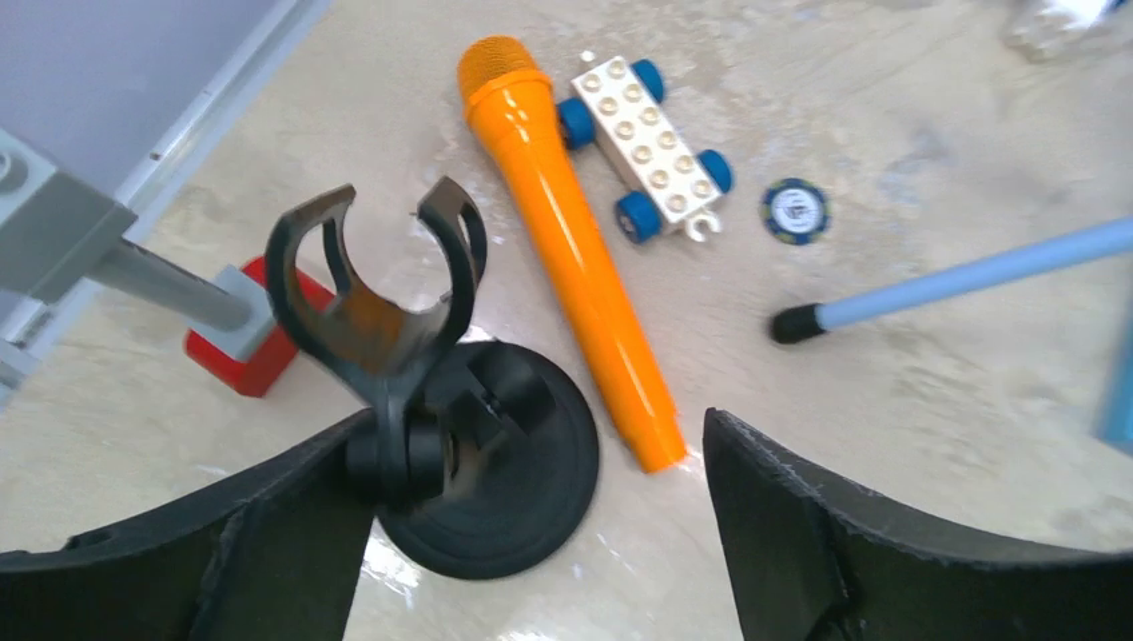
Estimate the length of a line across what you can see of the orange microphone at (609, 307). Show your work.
Real size: about 23.0 cm
Edge pixels: (479, 40), (682, 457)
Apparent size = sqrt((682 - 479)^2 + (457 - 40)^2) = 464 px
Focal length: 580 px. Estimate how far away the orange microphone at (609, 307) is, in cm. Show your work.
Depth = focal length * real size / apparent size = 580 * 23.0 / 464 = 28.8 cm
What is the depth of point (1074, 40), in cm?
36.5
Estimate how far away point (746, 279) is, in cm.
31.8
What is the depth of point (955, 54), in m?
0.358
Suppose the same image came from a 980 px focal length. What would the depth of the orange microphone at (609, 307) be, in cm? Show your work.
Depth = focal length * real size / apparent size = 980 * 23.0 / 464 = 48.6 cm
